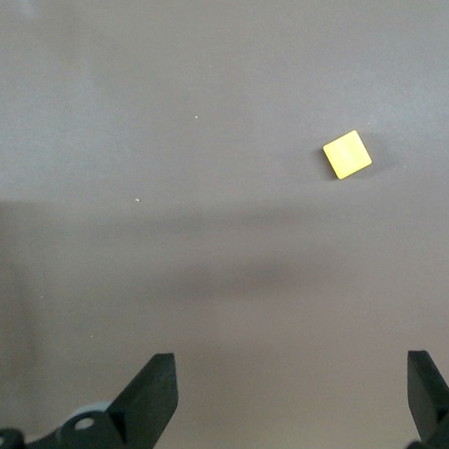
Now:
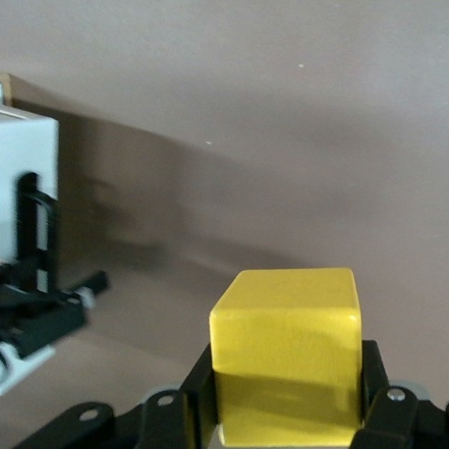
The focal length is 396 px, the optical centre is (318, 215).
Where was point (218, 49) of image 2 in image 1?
[129, 125]
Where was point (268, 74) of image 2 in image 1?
[175, 133]
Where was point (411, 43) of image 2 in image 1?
[276, 80]
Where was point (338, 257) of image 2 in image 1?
[275, 262]
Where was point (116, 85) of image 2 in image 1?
[46, 178]
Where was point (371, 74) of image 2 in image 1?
[254, 110]
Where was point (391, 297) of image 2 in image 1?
[329, 281]
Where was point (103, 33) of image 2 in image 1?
[25, 138]
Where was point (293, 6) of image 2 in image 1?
[180, 77]
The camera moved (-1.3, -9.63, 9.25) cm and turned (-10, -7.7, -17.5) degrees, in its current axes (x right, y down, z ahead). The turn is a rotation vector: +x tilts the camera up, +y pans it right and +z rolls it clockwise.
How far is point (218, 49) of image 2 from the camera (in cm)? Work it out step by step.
Same point in image 1: (129, 125)
Lens distortion: small
With the camera's turn undone = (129, 125) rotated by (10, 7.7, 17.5) degrees = (226, 9)
Parallax in y = 9 - 49 = -40 px
Pixels from centre = 9 - 215 = -206 px
Depth = (focal length · move down - pixels from centre · move ahead) / parallax = (396 · (-9.63) - (-206) · 9.25) / (-40) = (-3813.48 - (-1905.5)) / (-40) = -1907.98 / (-40) = 47.7 cm
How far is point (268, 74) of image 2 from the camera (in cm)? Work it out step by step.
Same point in image 1: (175, 133)
Lens distortion: small
With the camera's turn undone = (175, 133) rotated by (10, 7.7, 17.5) degrees = (267, 29)
Parallax in y = 29 - 74 = -45 px
Pixels from centre = 29 - 215 = -186 px
Depth = (focal length · move down - pixels from centre · move ahead) / parallax = (396 · (-9.63) - (-186) · 9.25) / (-45) = (-3813.48 - (-1720.5)) / (-45) = -2092.98 / (-45) = 46.5 cm
